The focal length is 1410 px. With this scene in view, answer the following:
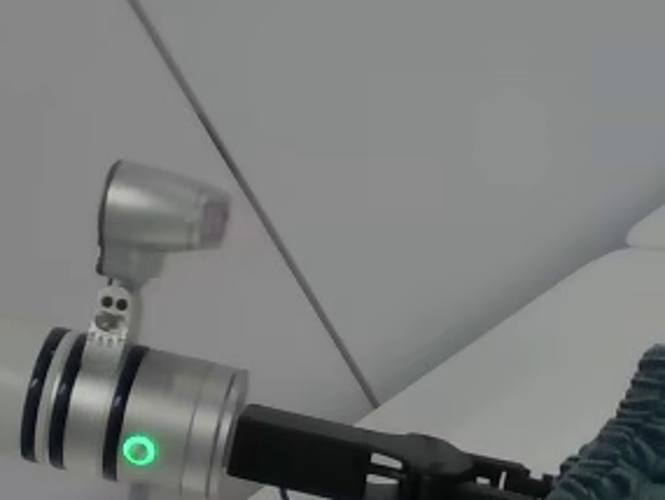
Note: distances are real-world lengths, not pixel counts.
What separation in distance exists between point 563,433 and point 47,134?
0.339m

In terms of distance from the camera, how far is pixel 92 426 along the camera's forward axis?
1.726 feet

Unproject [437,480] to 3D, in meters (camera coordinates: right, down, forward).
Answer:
(0.041, 0.090, 0.549)

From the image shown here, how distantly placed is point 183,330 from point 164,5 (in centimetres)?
19.6

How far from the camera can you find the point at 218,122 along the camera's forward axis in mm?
855

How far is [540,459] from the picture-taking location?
2.370 feet

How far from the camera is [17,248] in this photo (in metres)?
0.825

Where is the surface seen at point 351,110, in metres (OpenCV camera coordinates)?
(0.012, -0.086, 0.883)

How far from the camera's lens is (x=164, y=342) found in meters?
0.867

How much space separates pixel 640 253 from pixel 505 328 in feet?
0.327

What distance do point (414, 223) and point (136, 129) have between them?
19.2cm

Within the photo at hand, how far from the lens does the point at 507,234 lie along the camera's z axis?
93.6 centimetres

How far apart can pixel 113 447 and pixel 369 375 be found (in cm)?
40.3

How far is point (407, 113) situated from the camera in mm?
896

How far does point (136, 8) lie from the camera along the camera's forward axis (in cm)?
82.5

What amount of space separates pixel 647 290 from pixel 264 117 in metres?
0.254

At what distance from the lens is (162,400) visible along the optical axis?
20.92 inches

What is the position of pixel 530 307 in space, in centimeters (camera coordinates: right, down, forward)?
(13.2, 3.8, 93.9)
